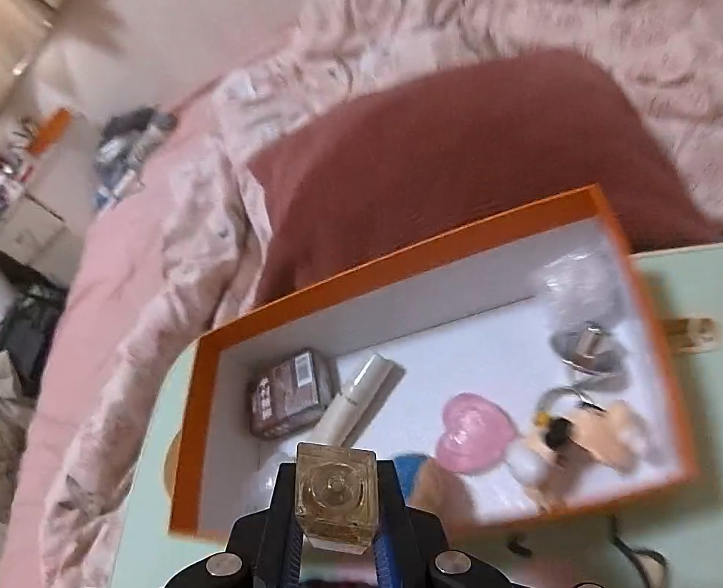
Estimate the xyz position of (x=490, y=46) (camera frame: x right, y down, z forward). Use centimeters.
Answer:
(14.7, -28.3, 44.6)

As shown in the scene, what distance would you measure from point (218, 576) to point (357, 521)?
34mm

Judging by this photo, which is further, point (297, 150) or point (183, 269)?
point (183, 269)

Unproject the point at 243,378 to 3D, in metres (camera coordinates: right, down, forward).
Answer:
(-0.079, 0.056, 0.294)

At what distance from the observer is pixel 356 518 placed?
0.294 feet

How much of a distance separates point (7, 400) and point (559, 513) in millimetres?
1971

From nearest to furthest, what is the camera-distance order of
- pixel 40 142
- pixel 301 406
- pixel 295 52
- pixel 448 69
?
pixel 301 406 → pixel 448 69 → pixel 295 52 → pixel 40 142

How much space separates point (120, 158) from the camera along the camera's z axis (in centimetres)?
128.8

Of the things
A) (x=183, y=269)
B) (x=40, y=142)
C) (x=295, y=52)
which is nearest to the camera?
(x=183, y=269)

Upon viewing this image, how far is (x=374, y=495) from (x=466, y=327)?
0.171m

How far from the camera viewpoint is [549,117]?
239 mm

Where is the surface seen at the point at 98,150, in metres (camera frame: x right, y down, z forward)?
(-0.893, -0.532, 1.331)

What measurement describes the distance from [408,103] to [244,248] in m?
0.393

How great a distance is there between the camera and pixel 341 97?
744mm

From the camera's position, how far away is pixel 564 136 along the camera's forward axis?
0.232 metres

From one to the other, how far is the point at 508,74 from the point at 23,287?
72.23 inches

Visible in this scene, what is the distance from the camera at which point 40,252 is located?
1.301 metres

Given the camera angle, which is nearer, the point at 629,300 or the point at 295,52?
the point at 629,300

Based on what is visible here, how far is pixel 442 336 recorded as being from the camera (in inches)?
10.16

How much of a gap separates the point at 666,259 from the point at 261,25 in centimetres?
126.2

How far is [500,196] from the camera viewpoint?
0.241 meters

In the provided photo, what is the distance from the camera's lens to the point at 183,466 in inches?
9.03

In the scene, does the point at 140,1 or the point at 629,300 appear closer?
the point at 629,300
